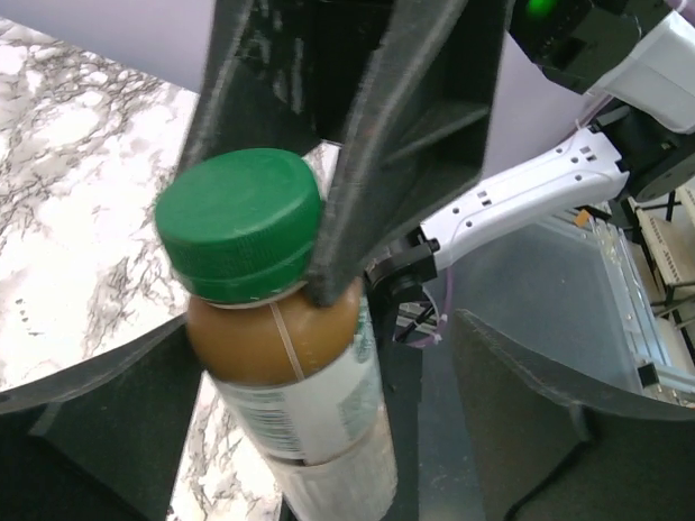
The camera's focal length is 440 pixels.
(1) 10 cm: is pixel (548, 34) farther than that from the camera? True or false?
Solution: True
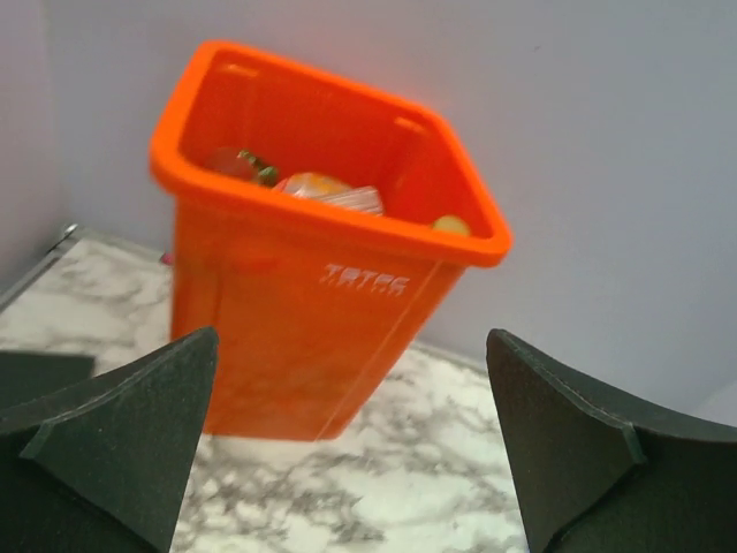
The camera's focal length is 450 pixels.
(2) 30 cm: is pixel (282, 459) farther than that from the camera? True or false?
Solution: True
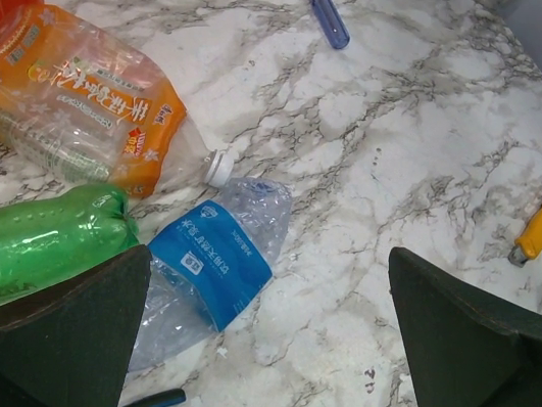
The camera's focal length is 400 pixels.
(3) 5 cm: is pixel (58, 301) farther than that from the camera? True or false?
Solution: True
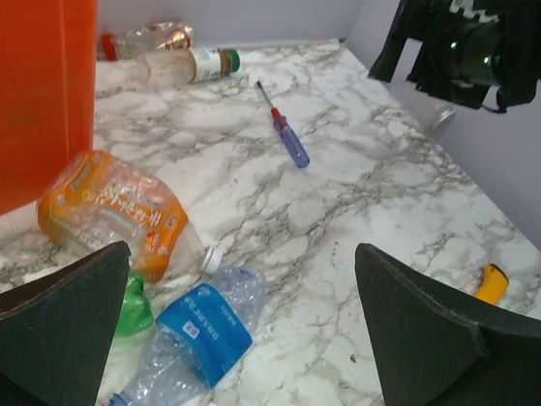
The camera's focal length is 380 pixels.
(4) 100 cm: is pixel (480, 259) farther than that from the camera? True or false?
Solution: False
